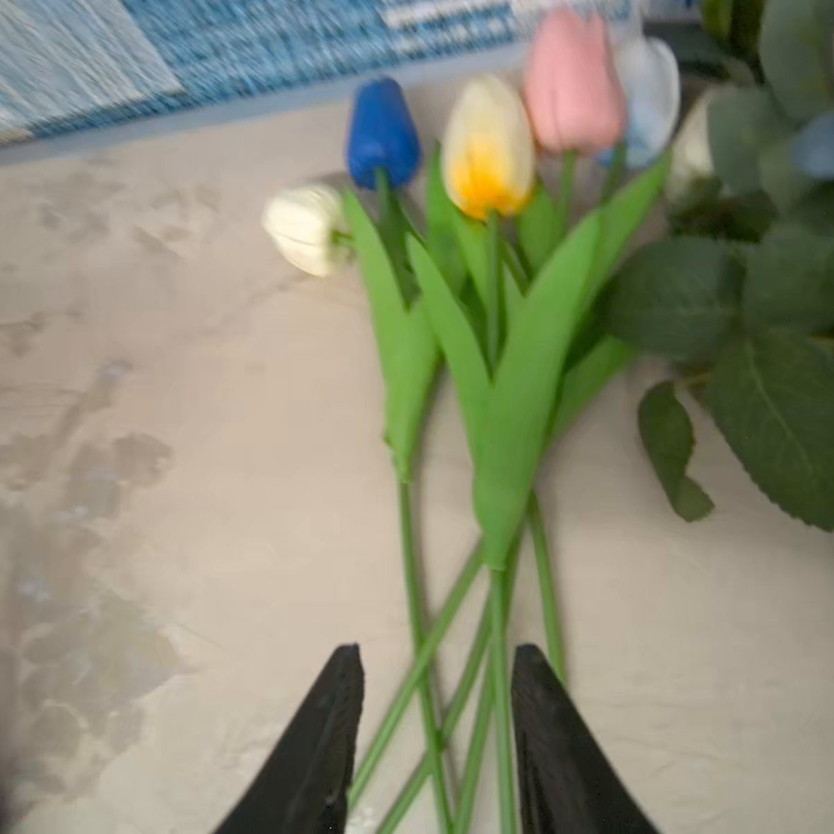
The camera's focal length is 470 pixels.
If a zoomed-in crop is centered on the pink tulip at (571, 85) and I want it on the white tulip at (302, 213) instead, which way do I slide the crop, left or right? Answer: Left.
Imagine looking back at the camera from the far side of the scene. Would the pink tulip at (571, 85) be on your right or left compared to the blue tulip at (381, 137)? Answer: Left.
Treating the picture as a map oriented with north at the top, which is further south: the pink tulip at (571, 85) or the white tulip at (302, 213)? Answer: The white tulip.
